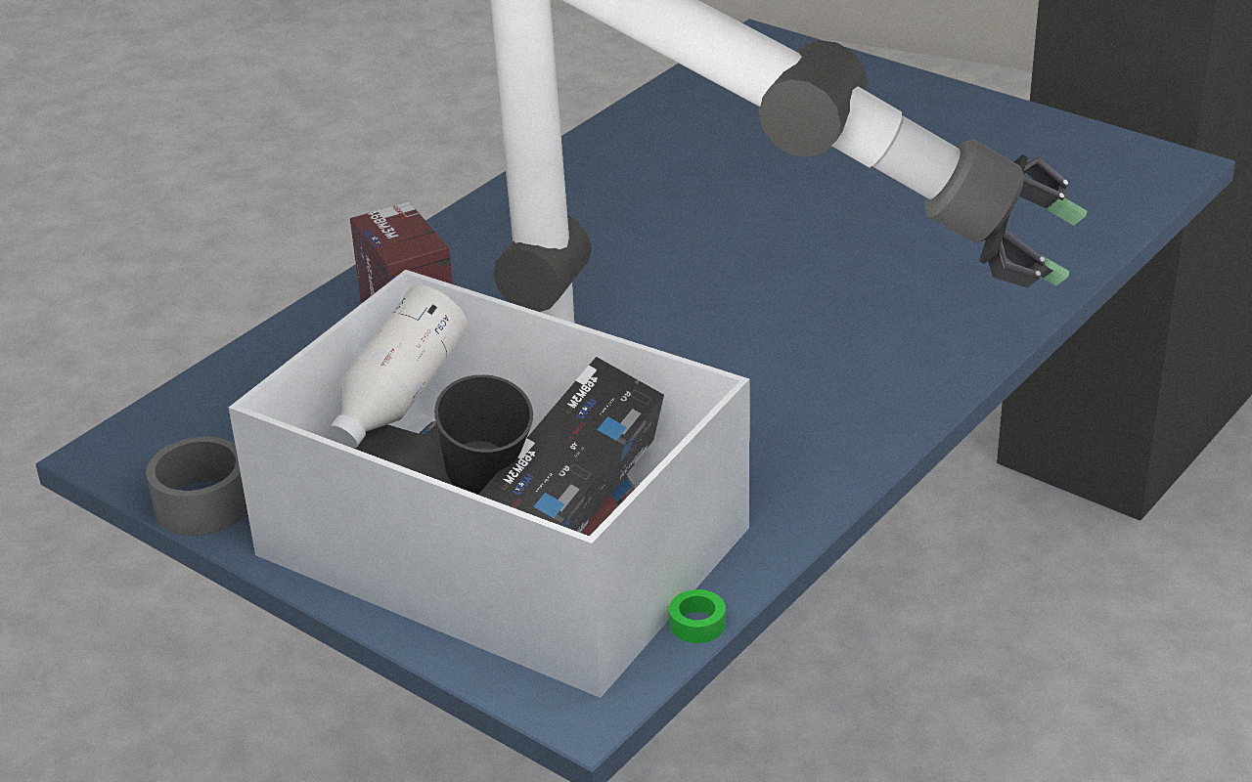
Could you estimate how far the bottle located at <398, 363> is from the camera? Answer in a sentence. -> The camera is 181 cm from the bottle located at <398, 363>.
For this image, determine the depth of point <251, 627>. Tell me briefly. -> Estimated at 301 cm.
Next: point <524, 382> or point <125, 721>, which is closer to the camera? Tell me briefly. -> Closer: point <524, 382>
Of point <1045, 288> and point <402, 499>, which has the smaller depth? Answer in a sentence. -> Point <402, 499> sits closer.
